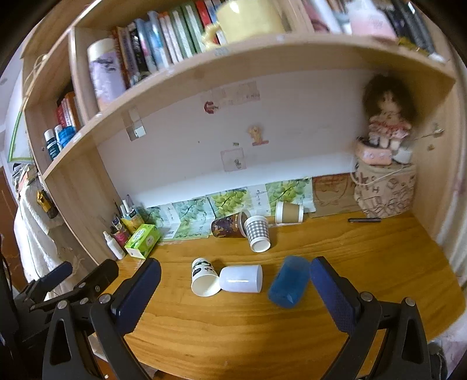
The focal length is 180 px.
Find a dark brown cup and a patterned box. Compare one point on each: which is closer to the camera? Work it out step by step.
Dark brown cup: at (229, 226), depth ≈ 50.5 cm
Patterned box: at (385, 193), depth ≈ 37.2 cm
Depths: 37.2 < 50.5
Answer: patterned box
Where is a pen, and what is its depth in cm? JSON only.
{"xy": [365, 220], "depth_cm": 42.7}
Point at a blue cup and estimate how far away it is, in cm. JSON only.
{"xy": [289, 281], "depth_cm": 31.5}
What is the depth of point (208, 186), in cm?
60.4
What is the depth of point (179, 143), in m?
0.53
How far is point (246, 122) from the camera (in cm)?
47.1
